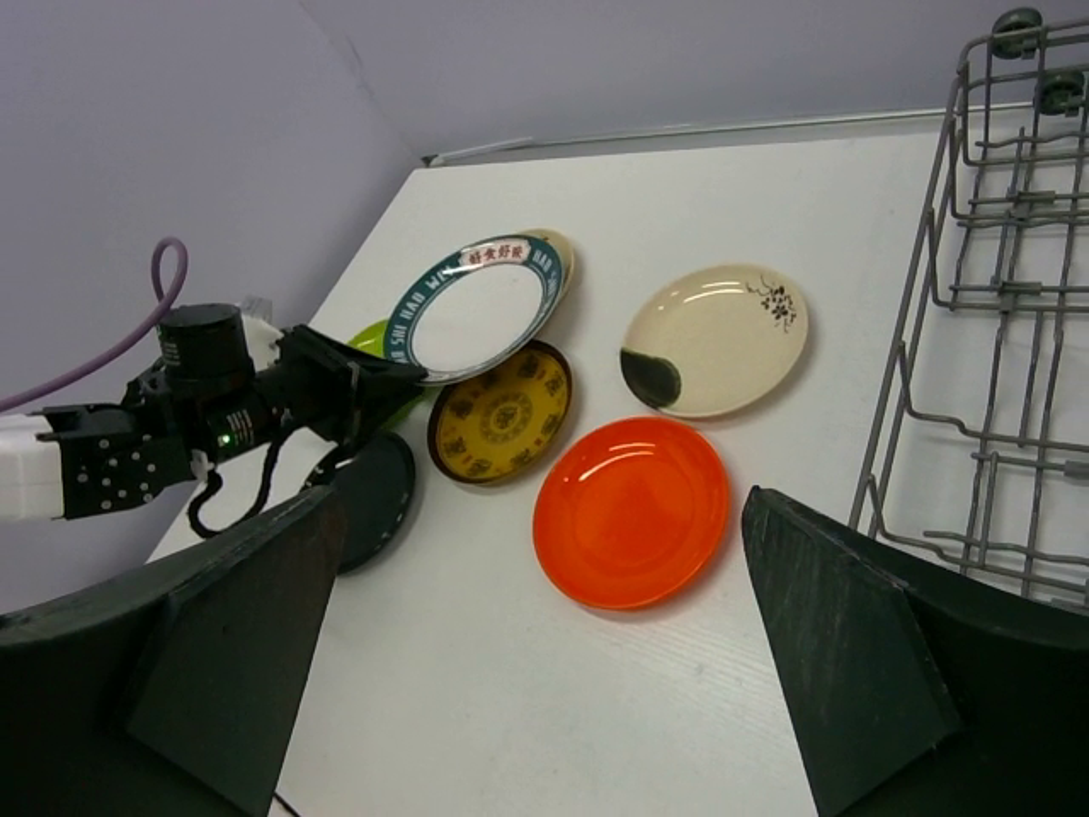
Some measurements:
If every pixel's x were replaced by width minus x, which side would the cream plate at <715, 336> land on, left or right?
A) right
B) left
B

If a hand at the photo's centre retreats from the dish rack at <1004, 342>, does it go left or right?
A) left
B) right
A

